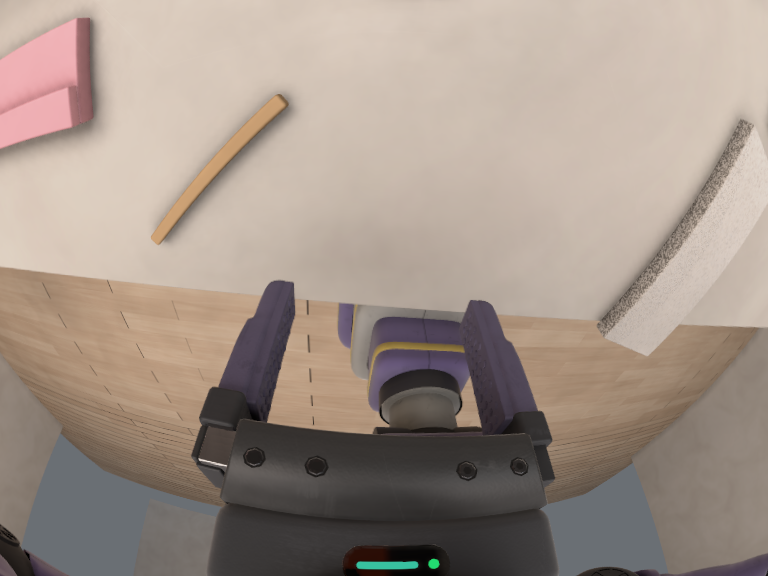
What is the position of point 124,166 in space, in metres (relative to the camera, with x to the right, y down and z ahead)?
(-0.193, -0.090, 0.178)

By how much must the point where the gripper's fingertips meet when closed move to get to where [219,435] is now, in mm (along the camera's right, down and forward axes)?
(-39, 28, -64)

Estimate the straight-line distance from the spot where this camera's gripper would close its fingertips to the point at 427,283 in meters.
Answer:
0.132

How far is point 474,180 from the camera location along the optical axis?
0.669 feet

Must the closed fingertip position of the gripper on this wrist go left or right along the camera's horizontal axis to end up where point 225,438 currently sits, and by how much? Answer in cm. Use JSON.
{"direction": "left", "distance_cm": 3.7}

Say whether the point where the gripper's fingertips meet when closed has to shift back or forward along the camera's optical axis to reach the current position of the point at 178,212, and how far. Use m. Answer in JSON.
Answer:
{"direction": "forward", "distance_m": 0.066}

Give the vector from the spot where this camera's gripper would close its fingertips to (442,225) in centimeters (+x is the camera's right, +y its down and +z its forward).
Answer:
(4.2, -5.1, 9.5)

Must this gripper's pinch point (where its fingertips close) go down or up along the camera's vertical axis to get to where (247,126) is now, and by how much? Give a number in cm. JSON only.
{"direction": "up", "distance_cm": 10.3}

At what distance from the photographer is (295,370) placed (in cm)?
152.9

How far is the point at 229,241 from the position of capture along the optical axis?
0.739 ft

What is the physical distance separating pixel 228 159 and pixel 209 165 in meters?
0.014

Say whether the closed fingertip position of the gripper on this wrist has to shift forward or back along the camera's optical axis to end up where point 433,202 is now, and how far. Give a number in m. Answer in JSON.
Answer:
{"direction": "forward", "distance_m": 0.083}

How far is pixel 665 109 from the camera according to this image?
15.8cm

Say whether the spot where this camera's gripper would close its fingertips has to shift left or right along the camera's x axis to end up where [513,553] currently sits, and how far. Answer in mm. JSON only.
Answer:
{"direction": "right", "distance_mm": 26}

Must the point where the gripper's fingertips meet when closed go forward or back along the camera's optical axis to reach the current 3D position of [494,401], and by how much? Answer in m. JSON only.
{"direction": "back", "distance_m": 0.038}

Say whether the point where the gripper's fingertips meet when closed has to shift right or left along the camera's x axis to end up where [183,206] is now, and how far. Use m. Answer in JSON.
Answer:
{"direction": "left", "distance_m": 0.139}

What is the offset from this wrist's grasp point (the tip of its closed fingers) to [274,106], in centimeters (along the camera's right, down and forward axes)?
(-6.2, -11.1, 3.0)

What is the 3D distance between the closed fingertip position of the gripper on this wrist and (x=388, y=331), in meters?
0.337

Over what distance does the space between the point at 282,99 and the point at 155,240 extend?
146mm
